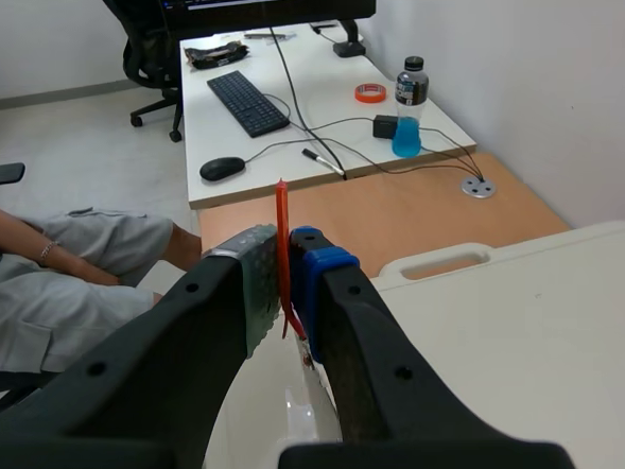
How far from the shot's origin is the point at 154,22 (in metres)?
2.158

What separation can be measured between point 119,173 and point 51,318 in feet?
5.088

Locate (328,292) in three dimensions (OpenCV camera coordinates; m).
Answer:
(0.004, 0.013, 0.093)

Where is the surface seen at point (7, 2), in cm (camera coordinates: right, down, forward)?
(-184.4, -140.6, 253.5)

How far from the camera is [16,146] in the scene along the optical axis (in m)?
2.562

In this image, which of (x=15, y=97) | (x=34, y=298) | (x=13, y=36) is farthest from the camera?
(x=15, y=97)

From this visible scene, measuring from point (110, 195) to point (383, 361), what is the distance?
2321 millimetres

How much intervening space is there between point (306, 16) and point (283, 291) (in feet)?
4.063

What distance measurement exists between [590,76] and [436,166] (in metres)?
0.350

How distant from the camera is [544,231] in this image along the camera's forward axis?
0.775 meters

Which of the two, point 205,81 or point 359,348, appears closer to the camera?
point 359,348

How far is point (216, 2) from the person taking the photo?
113.0cm

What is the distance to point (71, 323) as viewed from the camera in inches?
35.54

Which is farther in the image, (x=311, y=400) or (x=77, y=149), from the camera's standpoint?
(x=77, y=149)

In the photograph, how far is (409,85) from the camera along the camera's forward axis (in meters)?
0.858

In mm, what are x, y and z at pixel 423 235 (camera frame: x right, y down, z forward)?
(215, 1, 794)

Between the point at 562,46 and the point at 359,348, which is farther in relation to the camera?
the point at 562,46

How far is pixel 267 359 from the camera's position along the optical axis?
1.261 feet

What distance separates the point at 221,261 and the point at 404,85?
855 millimetres

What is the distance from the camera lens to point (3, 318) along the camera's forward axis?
877mm

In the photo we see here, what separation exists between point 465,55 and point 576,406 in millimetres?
888

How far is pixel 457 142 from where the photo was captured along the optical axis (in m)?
0.998

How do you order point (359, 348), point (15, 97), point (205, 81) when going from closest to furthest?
point (359, 348)
point (205, 81)
point (15, 97)
